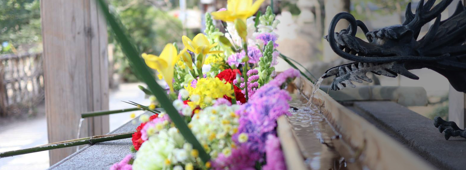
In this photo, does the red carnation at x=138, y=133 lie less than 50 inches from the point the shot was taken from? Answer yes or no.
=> yes
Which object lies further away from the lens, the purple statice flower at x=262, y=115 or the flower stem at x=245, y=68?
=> the flower stem
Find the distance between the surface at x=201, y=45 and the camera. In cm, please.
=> 79.9 centimeters
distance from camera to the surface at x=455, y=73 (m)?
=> 0.858 meters
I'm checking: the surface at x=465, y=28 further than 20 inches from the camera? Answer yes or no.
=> yes
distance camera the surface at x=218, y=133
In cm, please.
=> 60.9 centimeters
